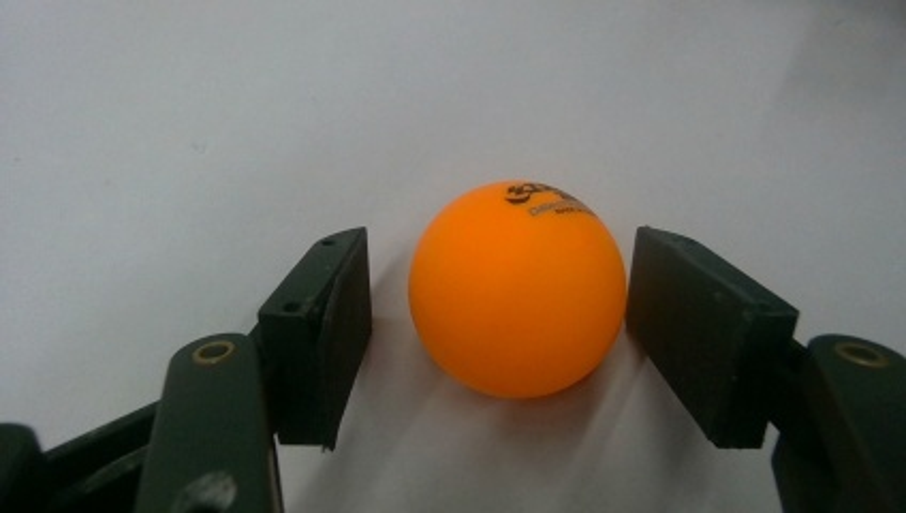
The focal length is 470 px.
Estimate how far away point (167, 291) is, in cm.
11.1
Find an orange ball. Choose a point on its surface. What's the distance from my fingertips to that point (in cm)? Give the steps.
Where the fingertips would meet: at (494, 265), depth ≈ 11.2 cm
Orange ball: at (518, 289), depth ≈ 7.1 cm
Ahead = object depth - fingertip depth = 7.1 - 11.2 = -4.1 cm
Right of the fingertips ≈ 0.0 cm
Down from the fingertips ≈ 0.3 cm
Distance = √(ahead² + right² + down²) = √((-4.1)² + 0.0² + 0.3²) = 4.1 cm
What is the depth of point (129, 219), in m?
0.121
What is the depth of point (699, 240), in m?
0.116
